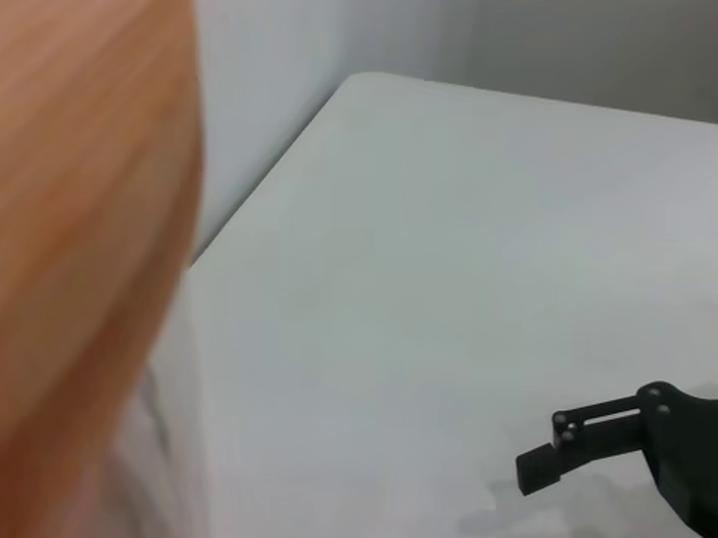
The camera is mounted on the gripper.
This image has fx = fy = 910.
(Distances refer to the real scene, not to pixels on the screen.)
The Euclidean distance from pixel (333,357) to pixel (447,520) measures 5 inches.
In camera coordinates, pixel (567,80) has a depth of 49 inches.
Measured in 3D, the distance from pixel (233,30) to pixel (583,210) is 10 inches.
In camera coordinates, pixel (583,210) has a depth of 25 inches.
